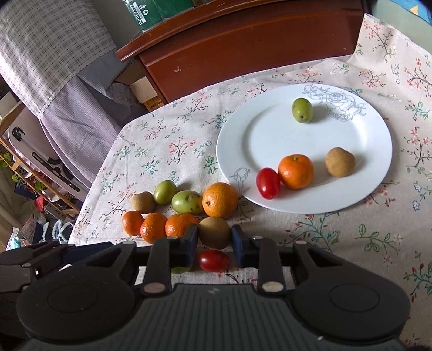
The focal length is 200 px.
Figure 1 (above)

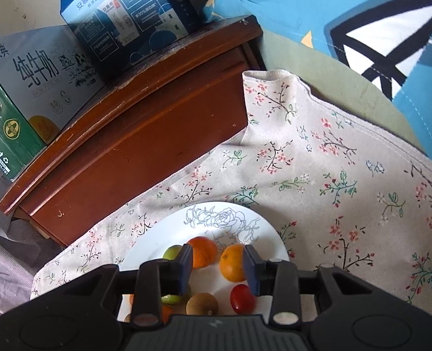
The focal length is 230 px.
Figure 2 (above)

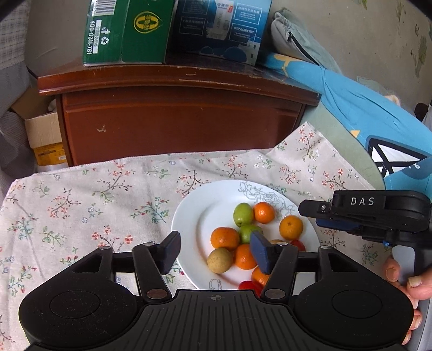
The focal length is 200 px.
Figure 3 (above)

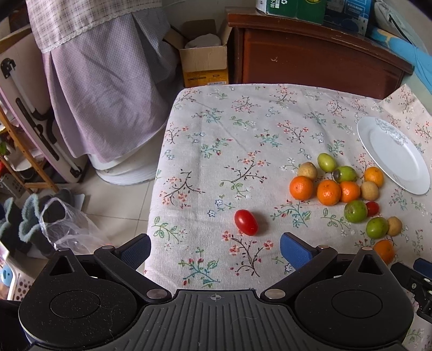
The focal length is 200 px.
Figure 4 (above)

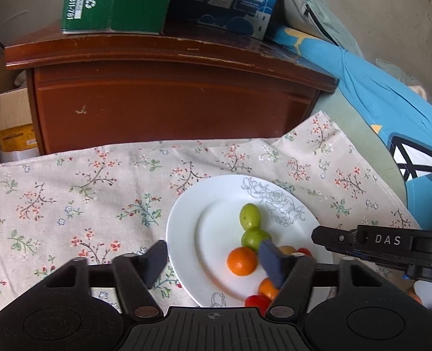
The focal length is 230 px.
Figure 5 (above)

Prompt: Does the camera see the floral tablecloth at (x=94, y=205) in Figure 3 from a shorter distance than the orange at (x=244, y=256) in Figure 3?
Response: No

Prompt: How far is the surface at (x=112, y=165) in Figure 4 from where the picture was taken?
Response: Looks like 58.4cm.

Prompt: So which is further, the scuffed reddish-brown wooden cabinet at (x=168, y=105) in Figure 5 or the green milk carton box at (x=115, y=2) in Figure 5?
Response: the scuffed reddish-brown wooden cabinet

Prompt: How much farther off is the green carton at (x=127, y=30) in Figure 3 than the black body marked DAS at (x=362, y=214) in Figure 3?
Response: Around 5.4cm deeper.

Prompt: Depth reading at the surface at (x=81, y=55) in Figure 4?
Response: About 30.5cm from the camera.

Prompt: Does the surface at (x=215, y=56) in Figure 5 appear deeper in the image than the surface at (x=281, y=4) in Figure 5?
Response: No

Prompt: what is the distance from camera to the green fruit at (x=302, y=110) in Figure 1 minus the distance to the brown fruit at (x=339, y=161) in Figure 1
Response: That's about 5.5cm.

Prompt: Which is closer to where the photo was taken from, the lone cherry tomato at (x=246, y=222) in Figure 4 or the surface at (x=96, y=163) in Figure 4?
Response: The lone cherry tomato at (x=246, y=222) in Figure 4.

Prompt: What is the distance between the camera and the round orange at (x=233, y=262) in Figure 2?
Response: Estimated at 18.7cm.

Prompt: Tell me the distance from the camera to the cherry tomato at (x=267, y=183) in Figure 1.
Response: Approximately 16.2cm.

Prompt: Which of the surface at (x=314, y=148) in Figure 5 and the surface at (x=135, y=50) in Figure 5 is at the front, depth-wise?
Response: The surface at (x=135, y=50) in Figure 5, I think.

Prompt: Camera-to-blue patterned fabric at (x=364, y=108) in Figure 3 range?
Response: 25.7cm from the camera.

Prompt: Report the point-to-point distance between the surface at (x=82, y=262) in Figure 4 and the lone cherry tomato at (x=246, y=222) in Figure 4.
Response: The distance is about 15.7cm.

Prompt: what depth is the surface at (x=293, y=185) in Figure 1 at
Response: 16.0cm, roughly.

